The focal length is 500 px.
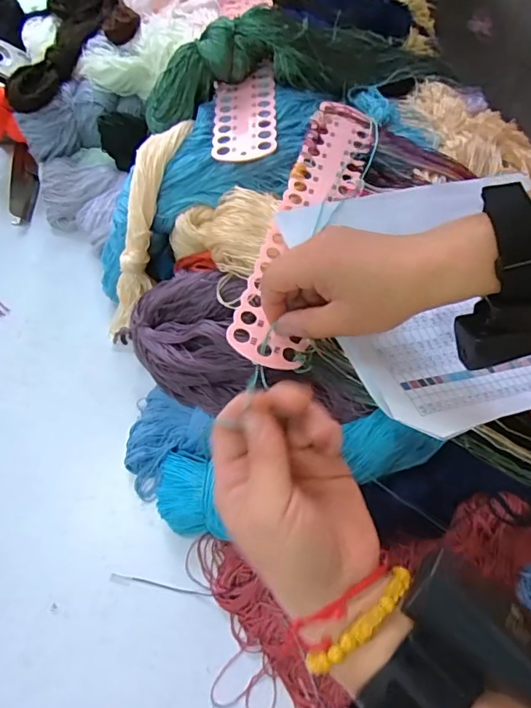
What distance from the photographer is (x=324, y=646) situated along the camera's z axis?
0.774 feet

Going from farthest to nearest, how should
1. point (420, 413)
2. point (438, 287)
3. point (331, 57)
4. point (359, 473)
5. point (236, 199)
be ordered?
1. point (331, 57)
2. point (236, 199)
3. point (359, 473)
4. point (420, 413)
5. point (438, 287)

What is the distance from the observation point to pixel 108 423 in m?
0.490

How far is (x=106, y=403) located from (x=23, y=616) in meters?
0.192

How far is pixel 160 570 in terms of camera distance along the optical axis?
433mm

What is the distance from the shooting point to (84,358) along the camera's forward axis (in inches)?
20.45

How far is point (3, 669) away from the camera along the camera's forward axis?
399 mm

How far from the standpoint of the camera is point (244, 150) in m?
0.444

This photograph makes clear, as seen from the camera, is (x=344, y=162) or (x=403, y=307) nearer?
(x=403, y=307)

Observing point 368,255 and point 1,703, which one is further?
point 1,703

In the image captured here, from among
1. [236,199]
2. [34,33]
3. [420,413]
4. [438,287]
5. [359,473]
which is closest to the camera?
[438,287]

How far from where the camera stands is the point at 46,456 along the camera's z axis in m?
0.474

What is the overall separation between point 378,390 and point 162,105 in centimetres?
34.7

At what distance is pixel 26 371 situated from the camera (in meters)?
0.513

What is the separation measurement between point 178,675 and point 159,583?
2.78 inches

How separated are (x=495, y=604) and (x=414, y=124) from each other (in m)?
0.469

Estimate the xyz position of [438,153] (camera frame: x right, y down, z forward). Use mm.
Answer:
(173, -200, 499)

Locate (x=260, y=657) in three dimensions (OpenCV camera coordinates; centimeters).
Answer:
(-0.4, 24.6, 40.8)

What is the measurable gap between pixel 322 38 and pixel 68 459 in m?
0.500

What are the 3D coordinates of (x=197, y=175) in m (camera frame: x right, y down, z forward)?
(-0.061, -0.159, 0.448)

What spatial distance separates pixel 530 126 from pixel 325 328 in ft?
5.526

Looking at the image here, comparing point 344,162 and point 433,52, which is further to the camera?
point 433,52

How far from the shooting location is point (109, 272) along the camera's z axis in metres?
0.498
